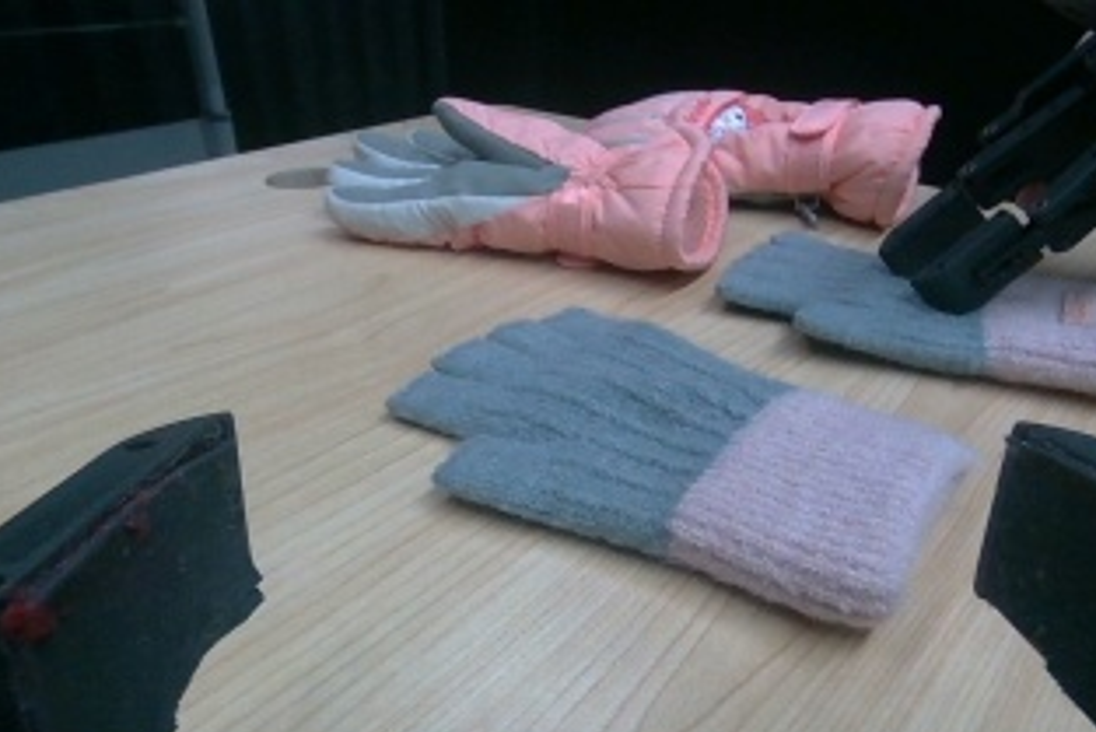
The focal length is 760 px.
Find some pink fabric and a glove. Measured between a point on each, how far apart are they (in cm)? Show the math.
Pink fabric: pixel (803, 516), depth ≈ 17.4 cm
Glove: pixel (639, 446), depth ≈ 21.1 cm
Offset across the image ≈ 3.6 cm
Depth offset = 21.1 - 17.4 = 3.7 cm
Total distance = √(offset across the image² + depth offset²) = √(3.6² + 3.7²) = 5.2 cm
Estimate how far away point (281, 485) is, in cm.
21.3
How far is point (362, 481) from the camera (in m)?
0.21
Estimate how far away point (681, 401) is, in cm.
22.7
